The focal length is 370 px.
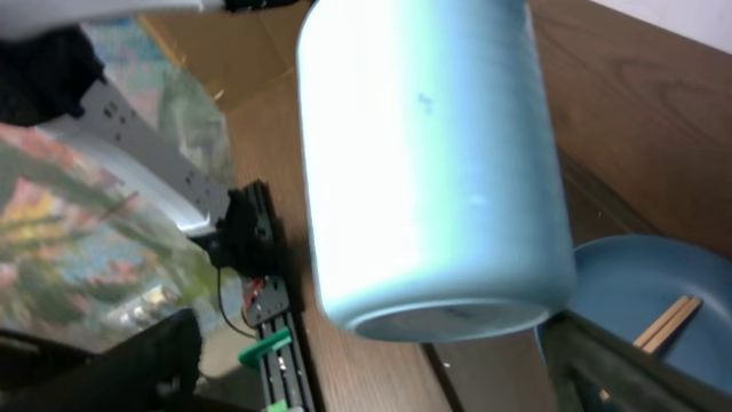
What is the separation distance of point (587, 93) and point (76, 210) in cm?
129.2

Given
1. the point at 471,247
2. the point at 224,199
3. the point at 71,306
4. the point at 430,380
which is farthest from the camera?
the point at 71,306

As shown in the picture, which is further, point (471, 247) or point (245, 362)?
point (245, 362)

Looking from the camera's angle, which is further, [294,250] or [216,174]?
[216,174]

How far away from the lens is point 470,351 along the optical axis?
1.393 feet

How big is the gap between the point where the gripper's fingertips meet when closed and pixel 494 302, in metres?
0.038

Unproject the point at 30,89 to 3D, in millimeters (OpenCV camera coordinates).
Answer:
(-263, -90, 291)

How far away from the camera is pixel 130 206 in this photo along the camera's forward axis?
3.648 ft

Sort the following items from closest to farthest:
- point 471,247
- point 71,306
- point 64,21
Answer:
point 471,247 → point 64,21 → point 71,306

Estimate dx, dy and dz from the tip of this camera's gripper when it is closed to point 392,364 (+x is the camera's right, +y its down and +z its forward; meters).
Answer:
(0.037, 0.161, 0.357)

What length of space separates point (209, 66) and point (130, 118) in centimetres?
58.8

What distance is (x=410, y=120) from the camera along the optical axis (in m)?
0.078

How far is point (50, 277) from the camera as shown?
118.8cm

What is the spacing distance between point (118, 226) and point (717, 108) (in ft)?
4.631

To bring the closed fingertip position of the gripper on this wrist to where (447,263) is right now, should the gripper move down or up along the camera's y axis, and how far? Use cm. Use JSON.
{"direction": "up", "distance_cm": 2.4}

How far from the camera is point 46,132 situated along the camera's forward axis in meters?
0.328

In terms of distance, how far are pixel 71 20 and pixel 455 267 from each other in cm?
31.5

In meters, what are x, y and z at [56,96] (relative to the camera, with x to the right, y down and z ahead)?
(-0.254, -0.089, 0.305)

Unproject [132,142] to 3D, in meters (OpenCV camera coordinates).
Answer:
(-0.232, -0.062, 0.370)

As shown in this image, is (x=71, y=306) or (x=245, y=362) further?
(x=71, y=306)

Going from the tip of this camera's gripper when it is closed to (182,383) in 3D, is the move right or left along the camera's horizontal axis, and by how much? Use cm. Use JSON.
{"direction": "left", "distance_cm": 4.2}

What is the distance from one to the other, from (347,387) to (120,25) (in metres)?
0.857

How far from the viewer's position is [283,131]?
0.834 meters

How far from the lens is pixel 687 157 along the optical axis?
46.8cm

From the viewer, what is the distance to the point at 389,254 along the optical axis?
0.239 feet

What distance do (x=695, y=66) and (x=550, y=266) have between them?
68.5 cm

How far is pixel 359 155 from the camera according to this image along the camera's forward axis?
0.264ft
